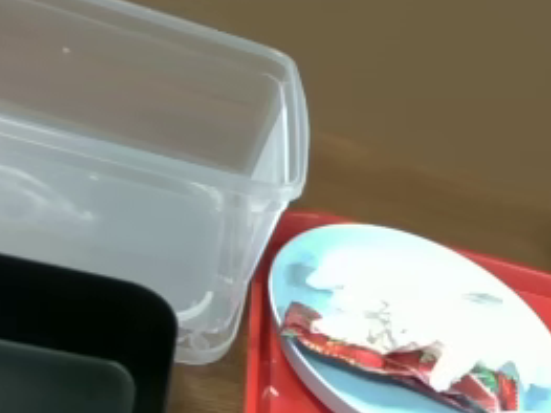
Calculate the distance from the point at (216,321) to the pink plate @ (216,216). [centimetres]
I'd need a view that shows the pink plate, and this one doesn't.
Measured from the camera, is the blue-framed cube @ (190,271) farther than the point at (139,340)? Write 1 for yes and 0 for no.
I can't tell, because I don't see any blue-framed cube.
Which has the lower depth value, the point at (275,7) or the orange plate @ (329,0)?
There isn't an orange plate in this view.
Report the depth value at the point at (212,334). [centimetres]
approx. 34.6 cm
Find the plate and give the pixel.
(516,330)
